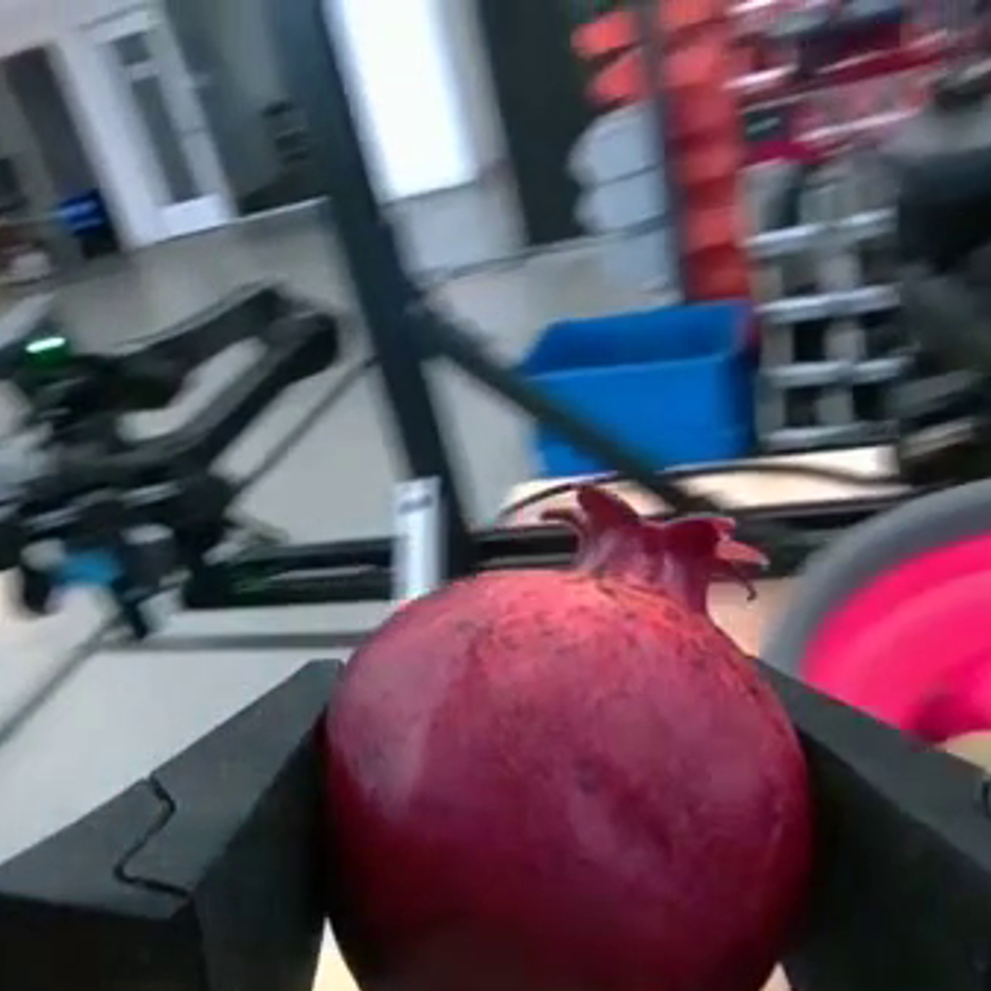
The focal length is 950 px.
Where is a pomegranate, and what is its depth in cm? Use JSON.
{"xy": [569, 780], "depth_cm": 7.3}
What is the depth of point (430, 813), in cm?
7.5
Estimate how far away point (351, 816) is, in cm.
8.0
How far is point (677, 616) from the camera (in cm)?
8.4
